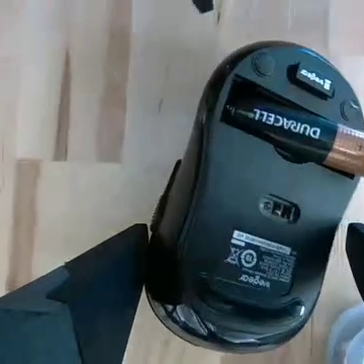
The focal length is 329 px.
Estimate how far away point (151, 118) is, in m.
0.137
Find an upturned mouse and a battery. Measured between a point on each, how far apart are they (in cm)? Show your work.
Upturned mouse: pixel (254, 192), depth ≈ 9.2 cm
Battery: pixel (304, 130), depth ≈ 9.5 cm
Difference across the image ≈ 2.3 cm
Depth difference = 9.5 - 9.2 = 0.3 cm
Straight-line distance = sqrt(difference across the image^2 + depth difference^2) = sqrt(2.3^2 + 0.3^2) = 2.3 cm
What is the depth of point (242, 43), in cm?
14.3
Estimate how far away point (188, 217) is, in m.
0.088
